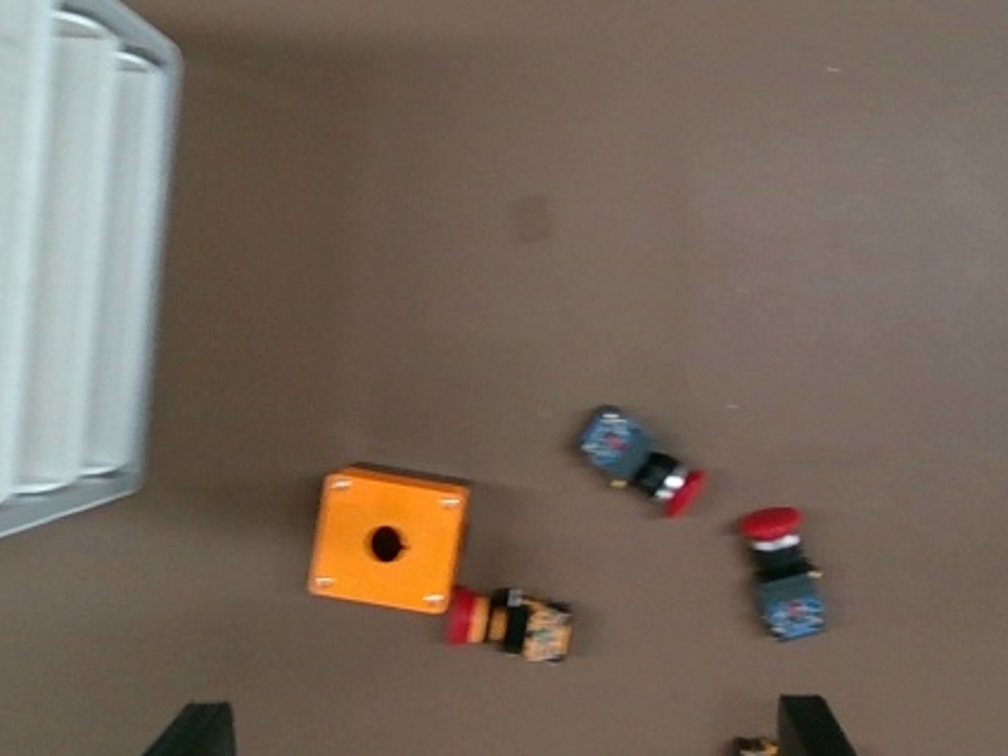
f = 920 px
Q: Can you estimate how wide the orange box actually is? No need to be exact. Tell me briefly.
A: Measured across, the orange box comes to 8 centimetres.
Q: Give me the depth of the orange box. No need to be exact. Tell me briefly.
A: The depth of the orange box is 54 centimetres.
